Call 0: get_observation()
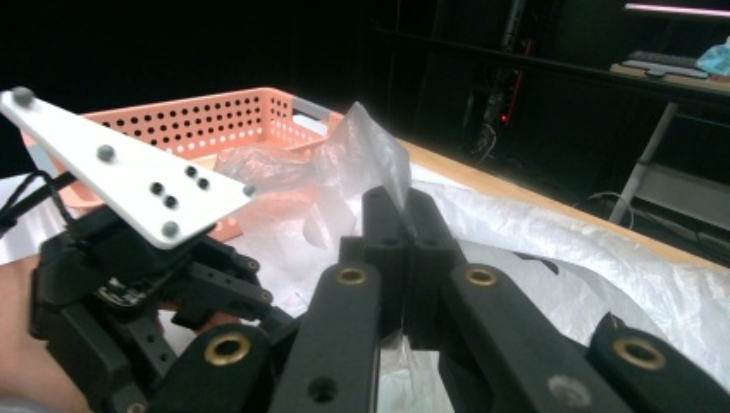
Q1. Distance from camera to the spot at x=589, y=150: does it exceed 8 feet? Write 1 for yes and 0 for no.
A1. 0

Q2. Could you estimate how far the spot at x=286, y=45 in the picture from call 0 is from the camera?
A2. approx. 4.3 feet

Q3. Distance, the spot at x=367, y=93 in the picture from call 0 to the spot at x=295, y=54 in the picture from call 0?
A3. approx. 1.1 feet

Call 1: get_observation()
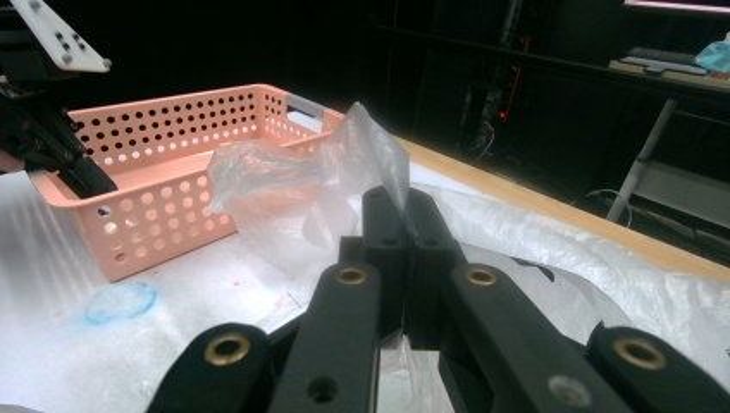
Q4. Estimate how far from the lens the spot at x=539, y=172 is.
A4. approx. 5.9 feet

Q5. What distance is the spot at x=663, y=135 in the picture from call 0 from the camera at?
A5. approx. 4.3 feet

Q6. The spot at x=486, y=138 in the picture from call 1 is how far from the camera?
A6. approx. 6.3 feet

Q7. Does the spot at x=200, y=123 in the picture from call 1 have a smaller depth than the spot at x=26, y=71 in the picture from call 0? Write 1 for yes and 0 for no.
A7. 1

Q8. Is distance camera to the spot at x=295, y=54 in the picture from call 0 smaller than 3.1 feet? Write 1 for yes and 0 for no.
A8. 0

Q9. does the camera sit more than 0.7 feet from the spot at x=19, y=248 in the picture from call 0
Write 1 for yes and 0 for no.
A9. 1

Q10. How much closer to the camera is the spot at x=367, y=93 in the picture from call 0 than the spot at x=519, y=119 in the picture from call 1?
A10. 1.1 feet

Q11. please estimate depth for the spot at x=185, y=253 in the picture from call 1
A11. approx. 1.1 feet

